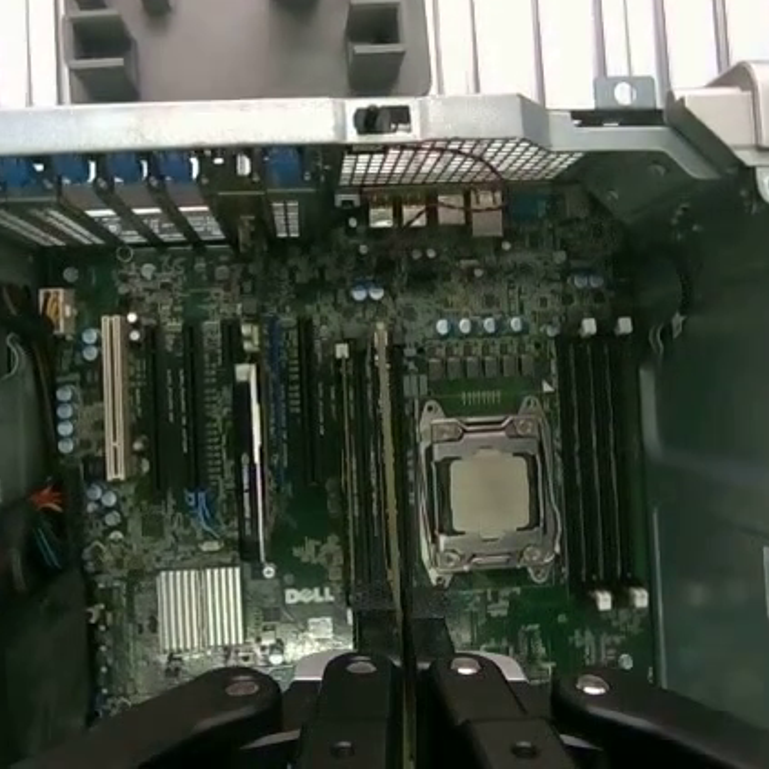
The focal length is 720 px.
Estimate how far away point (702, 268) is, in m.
0.341
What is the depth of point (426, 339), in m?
0.400
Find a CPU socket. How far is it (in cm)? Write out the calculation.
Pixel: (488, 513)
Edges: (482, 419), (491, 570)
Size in the image = sqrt((491 - 482)^2 + (570 - 419)^2) = 151 px
Actual size: about 8.2 cm
Distance = focal length * actual size / size in the image = 720 * 8.2 / 151 = 39.1 cm
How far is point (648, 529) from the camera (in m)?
0.401
